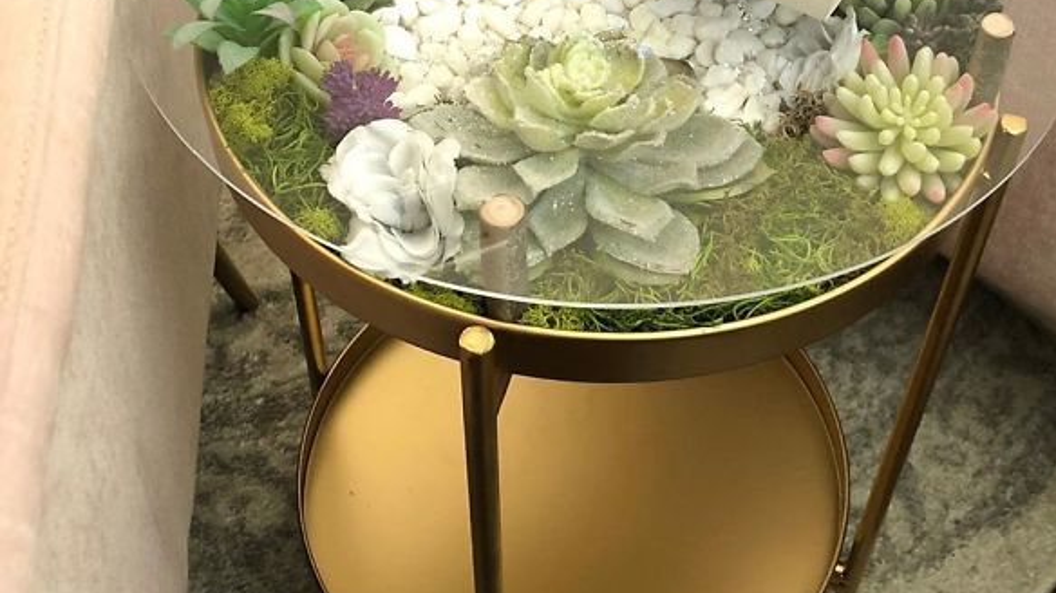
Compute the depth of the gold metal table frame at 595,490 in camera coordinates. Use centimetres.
118.4cm, roughly.
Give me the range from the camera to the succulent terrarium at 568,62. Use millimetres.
That's 896mm.
